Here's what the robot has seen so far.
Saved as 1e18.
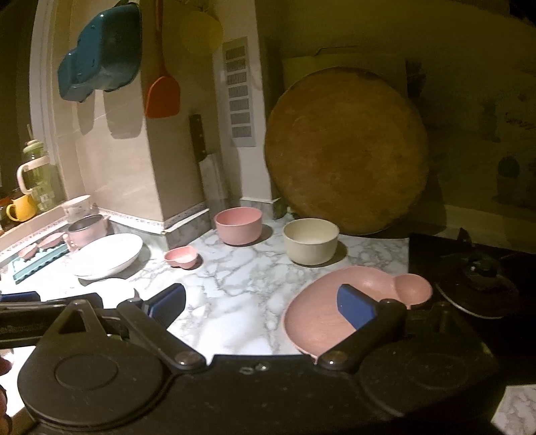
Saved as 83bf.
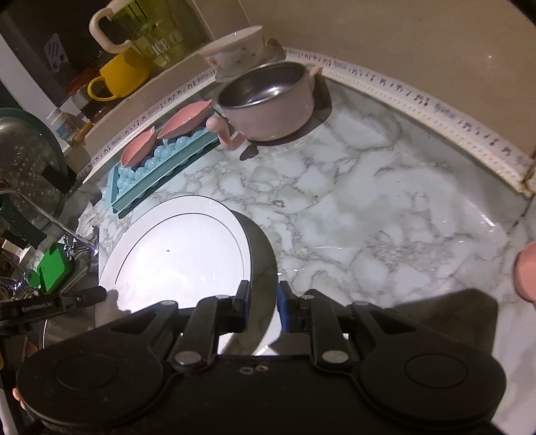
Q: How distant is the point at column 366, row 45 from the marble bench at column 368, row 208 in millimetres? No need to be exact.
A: 176
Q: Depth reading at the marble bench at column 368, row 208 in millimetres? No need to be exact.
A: 220
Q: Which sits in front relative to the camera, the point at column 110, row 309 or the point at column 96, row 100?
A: point at column 110, row 309
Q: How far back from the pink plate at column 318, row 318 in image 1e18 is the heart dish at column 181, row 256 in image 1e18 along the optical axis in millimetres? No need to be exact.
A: 191
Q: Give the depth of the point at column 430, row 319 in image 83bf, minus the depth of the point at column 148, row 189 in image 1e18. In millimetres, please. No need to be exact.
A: -380
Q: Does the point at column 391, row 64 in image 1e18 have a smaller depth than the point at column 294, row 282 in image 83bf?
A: No
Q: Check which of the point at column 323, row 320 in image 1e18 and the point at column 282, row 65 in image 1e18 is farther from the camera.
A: point at column 282, row 65 in image 1e18
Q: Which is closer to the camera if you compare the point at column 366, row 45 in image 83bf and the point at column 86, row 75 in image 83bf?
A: point at column 366, row 45 in image 83bf
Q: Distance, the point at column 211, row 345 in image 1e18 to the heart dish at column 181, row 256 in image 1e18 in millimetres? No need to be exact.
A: 259
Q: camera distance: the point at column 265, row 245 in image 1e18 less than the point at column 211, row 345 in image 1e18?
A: No
